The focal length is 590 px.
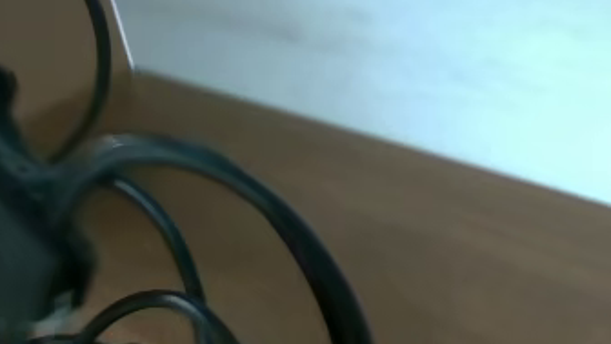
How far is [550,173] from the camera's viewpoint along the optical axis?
2.294 feet

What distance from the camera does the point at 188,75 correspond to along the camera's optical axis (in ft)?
3.432

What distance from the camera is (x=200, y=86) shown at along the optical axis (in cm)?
102.7

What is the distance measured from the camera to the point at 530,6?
618 mm

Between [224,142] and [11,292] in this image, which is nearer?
[11,292]

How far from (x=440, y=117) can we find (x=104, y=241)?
442 mm

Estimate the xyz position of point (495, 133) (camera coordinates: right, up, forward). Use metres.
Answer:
(0.236, 0.047, 0.720)

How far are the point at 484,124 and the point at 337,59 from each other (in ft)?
0.736

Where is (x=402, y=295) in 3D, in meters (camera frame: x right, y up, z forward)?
(0.099, -0.125, 0.587)

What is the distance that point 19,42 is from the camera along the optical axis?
0.961 m

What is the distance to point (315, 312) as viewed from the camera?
579 millimetres

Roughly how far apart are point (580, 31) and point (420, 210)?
26.0 cm

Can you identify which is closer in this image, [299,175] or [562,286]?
[562,286]

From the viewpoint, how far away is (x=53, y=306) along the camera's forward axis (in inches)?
4.59

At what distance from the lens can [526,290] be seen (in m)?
0.574

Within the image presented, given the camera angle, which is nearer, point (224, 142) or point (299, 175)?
point (299, 175)

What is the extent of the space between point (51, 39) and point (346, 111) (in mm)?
517

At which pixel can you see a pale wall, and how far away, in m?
[528, 30], 0.632 m
